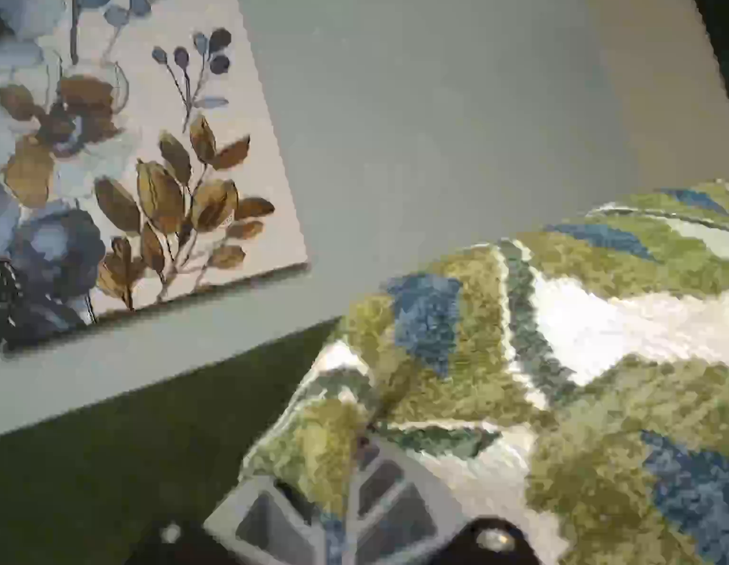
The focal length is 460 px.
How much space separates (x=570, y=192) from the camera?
133.7cm

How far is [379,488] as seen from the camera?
9.2 cm

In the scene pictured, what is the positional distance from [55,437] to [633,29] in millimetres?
1794

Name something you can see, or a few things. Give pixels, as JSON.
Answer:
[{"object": "cushion", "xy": [648, 435]}]

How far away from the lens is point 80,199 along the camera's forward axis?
2.554ft

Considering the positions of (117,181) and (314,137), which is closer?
(117,181)

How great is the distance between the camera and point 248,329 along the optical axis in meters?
0.92

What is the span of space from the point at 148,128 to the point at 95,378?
481mm

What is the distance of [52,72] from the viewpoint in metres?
0.76

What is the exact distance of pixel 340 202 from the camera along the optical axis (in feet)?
3.36

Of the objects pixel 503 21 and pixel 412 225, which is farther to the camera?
pixel 503 21

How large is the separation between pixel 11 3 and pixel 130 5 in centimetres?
22.7

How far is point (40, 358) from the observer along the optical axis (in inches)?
29.68

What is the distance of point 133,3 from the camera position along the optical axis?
0.83 metres

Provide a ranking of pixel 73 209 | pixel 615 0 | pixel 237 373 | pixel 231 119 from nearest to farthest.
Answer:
pixel 237 373
pixel 73 209
pixel 231 119
pixel 615 0

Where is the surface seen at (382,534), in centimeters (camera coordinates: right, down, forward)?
(0.4, 4.6, 8.0)

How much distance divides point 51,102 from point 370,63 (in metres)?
0.69

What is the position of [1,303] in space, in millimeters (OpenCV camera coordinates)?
(-632, 30, 714)
